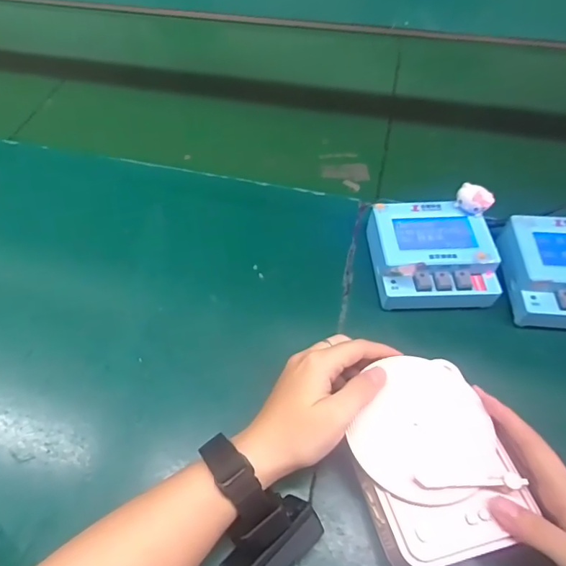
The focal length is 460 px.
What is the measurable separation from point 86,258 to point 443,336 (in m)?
0.393

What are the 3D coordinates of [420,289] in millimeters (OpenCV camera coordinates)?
(121, 5, 436)

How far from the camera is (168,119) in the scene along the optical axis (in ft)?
2.167

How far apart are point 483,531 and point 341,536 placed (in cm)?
9.5

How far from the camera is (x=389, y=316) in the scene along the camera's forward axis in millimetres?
451

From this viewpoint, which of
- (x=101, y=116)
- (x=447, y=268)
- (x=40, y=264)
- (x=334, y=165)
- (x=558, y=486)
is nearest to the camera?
(x=558, y=486)

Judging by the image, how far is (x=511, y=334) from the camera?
459 mm

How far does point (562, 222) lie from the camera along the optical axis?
18.13 inches

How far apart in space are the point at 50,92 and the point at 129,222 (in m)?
0.337

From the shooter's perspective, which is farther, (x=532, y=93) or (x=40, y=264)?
(x=532, y=93)

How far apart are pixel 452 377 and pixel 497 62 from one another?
18.87 inches

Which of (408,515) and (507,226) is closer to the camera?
(408,515)

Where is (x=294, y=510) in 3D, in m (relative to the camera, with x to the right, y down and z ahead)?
(0.006, 0.156, 0.330)

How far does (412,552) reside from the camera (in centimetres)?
31.1

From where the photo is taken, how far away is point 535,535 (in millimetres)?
304

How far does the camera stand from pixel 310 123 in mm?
619

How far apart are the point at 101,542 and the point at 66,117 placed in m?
0.580

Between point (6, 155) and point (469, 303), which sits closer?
point (469, 303)

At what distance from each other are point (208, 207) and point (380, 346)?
10.11 inches

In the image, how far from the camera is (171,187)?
20.65 inches

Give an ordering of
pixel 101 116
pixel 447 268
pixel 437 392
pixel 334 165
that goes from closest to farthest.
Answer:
pixel 437 392
pixel 447 268
pixel 334 165
pixel 101 116

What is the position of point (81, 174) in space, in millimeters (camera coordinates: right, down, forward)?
(-249, -133, 540)

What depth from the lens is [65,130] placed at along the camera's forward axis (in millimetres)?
629
